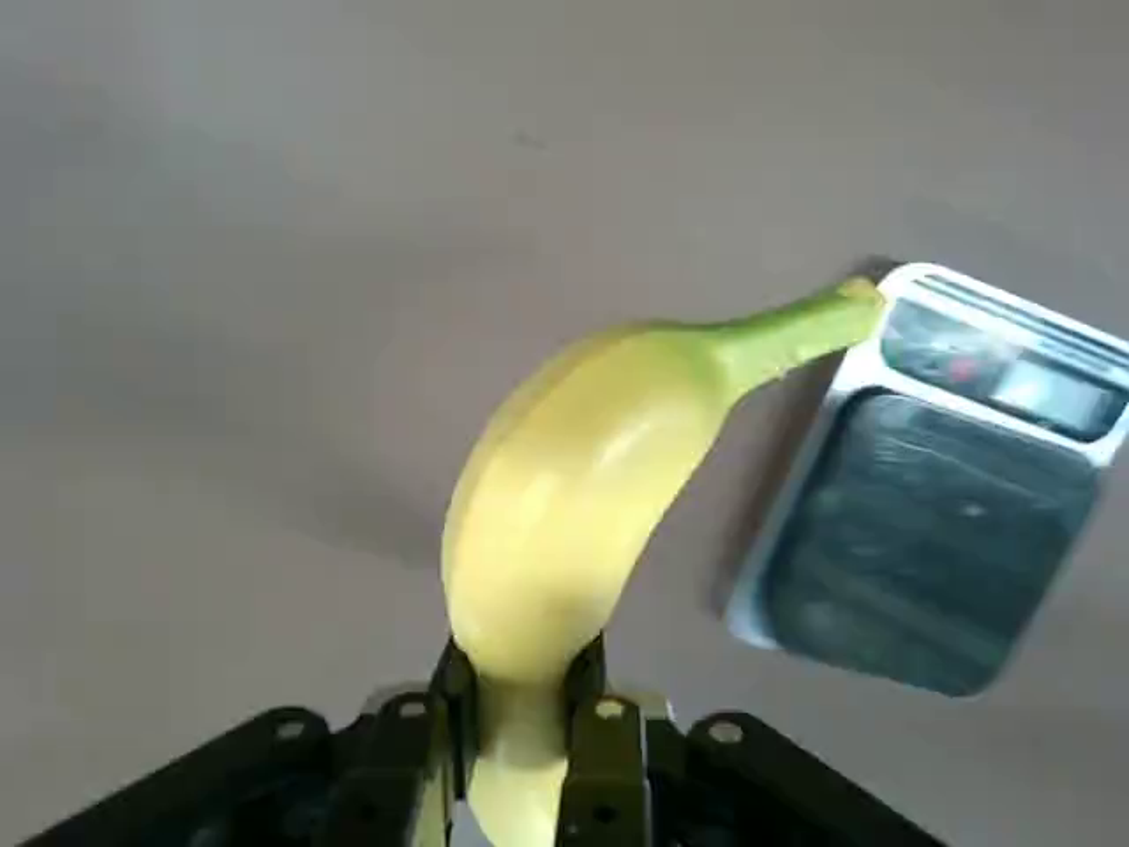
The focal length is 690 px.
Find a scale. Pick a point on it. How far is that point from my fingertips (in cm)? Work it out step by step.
Where the fingertips would meet: at (531, 655), depth ≈ 15.6 cm
Scale: at (935, 530), depth ≈ 33.6 cm
Forward = object depth - fingertip depth = 33.6 - 15.6 = 18.0 cm
Right of the fingertips ≈ 19.0 cm
Down from the fingertips ≈ -0.3 cm
Total distance = √(forward² + right² + down²) = √(18.0² + 19.0² + (-0.3)²) = 26.2 cm
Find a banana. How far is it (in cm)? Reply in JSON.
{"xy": [583, 479], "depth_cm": 11.9}
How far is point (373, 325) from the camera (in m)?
0.32
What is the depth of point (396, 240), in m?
0.31
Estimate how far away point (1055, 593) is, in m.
0.38
